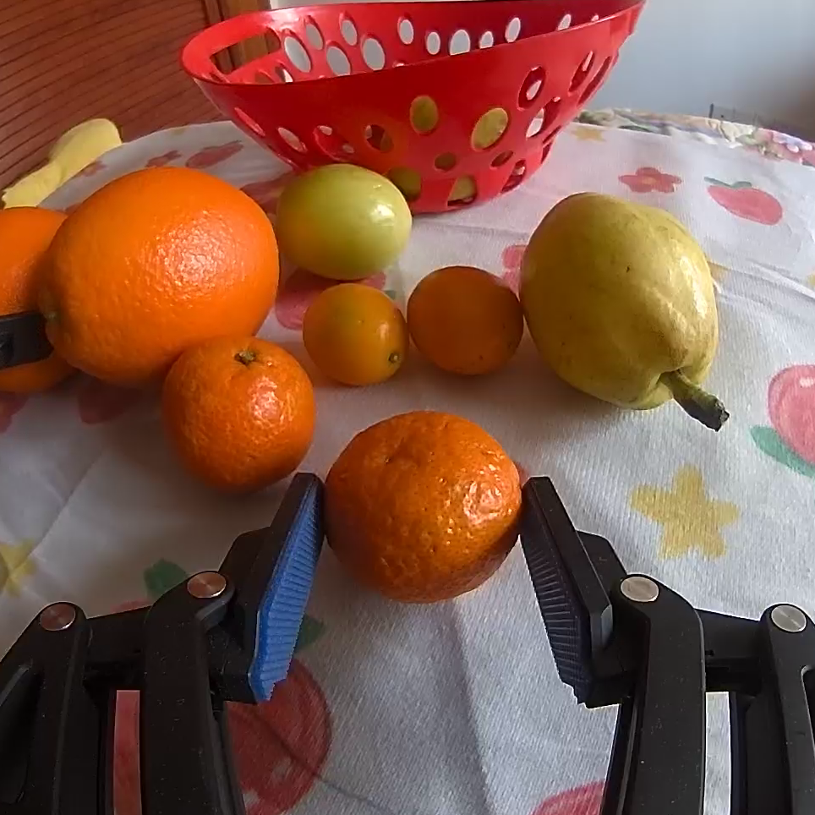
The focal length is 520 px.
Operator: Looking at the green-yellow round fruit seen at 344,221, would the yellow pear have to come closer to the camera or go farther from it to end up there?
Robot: farther
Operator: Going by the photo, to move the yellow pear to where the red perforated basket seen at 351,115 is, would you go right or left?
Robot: left
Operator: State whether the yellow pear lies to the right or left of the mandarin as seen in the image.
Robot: right
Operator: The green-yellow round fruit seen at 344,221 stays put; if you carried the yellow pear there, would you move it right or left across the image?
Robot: left
